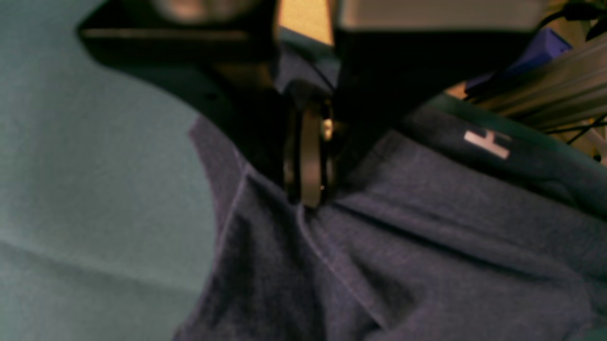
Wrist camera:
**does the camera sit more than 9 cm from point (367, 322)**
yes

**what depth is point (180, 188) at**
15 cm

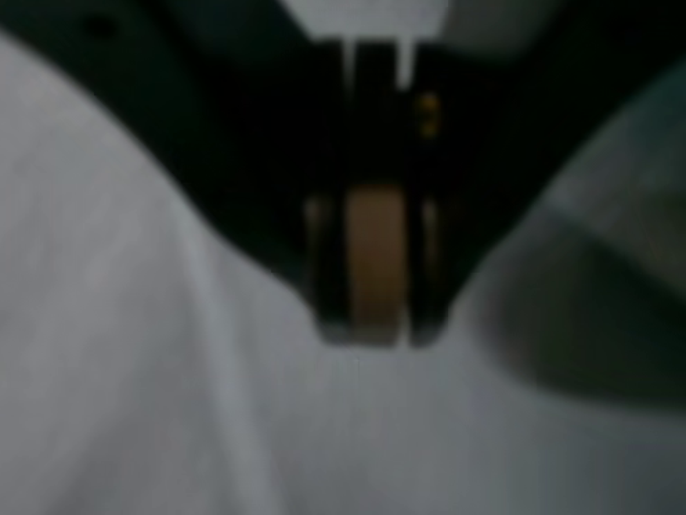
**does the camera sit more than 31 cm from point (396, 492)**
no

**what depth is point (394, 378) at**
15 cm

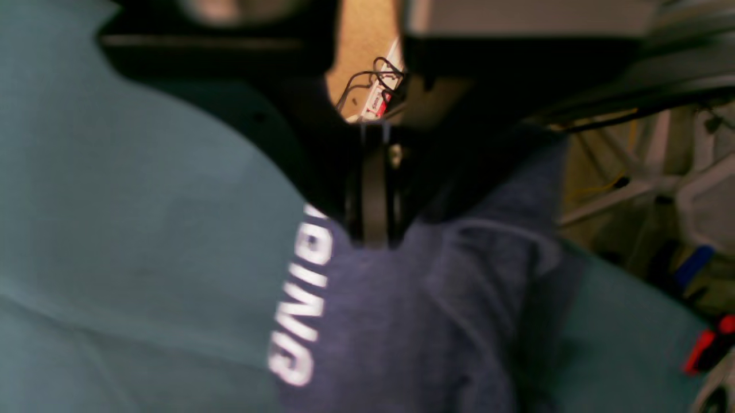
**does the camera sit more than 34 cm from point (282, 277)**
no

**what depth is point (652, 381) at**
34 cm

